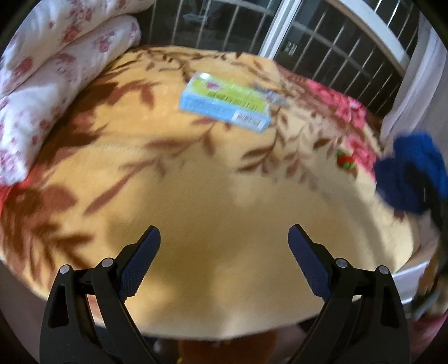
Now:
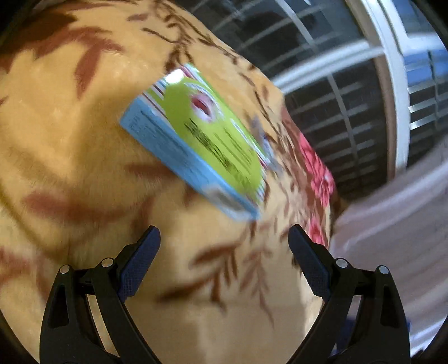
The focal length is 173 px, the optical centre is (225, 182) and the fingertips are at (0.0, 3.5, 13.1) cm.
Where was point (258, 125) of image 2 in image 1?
[259, 86]
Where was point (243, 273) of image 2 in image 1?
[286, 165]
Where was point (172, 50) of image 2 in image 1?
[182, 72]
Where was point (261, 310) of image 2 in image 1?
[313, 190]
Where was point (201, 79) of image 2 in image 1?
[209, 77]
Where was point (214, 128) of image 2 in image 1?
[225, 91]
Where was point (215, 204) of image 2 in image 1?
[245, 126]
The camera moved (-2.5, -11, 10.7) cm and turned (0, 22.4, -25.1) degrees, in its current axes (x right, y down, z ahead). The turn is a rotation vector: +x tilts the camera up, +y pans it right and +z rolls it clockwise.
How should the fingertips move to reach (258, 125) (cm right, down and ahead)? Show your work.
In image 1: (259, 86)
Lens distortion: too large to triangulate
Estimated depth ≈ 28.2 cm
Right of the camera ≈ 5.7 cm
Down from the camera ≈ -9.8 cm
Offset = (right, down, depth) - fingertips = (5.7, -9.8, 28.2) - (0.0, 3.5, 13.1) = (5.7, -13.3, 15.1) cm
If I closed now, would that point be between the fingertips? no
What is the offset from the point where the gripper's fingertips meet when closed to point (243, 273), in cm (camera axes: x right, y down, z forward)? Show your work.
In image 1: (286, 165)
Lens distortion: too large to triangulate
Estimated depth ≈ 17.6 cm
Right of the camera ≈ 2.1 cm
Down from the camera ≈ 10.3 cm
Offset = (right, down, depth) - fingertips = (2.1, 10.3, 17.6) - (0.0, 3.5, 13.1) = (2.1, 6.8, 4.5) cm
If I closed now, would that point be between the fingertips? no
